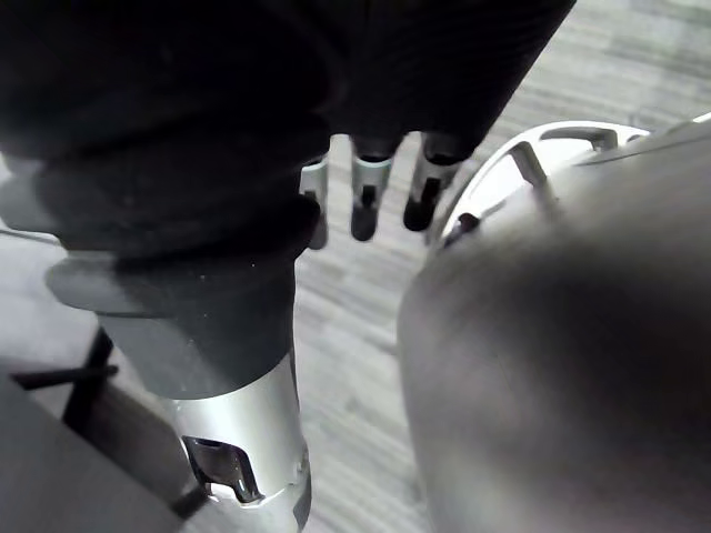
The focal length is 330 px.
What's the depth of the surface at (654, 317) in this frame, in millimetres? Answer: approx. 108 mm
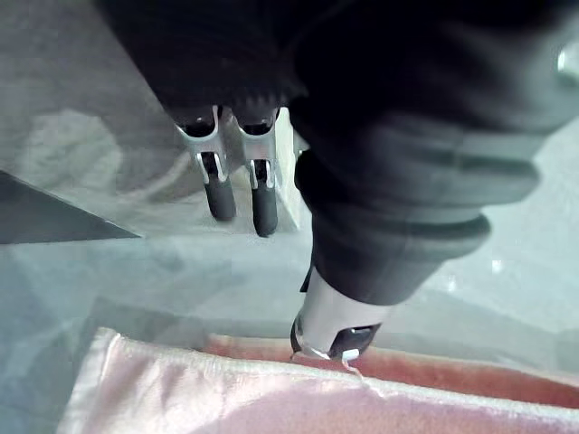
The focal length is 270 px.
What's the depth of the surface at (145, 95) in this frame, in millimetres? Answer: approx. 103 mm
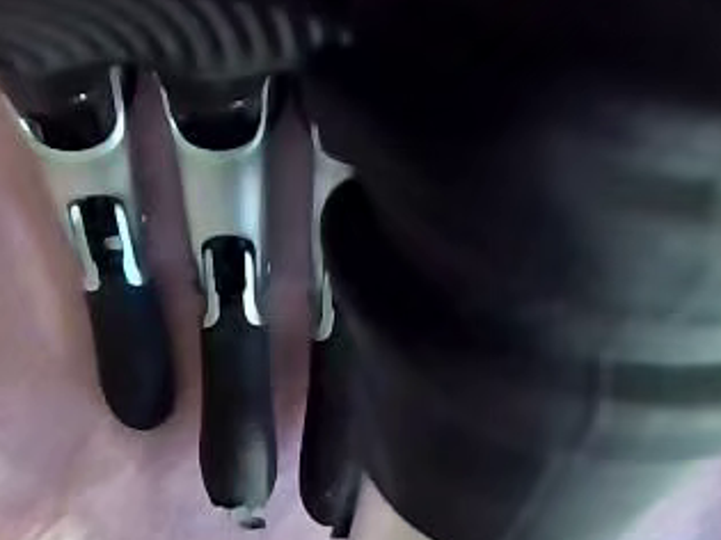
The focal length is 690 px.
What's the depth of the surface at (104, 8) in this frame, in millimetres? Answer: approx. 81 mm
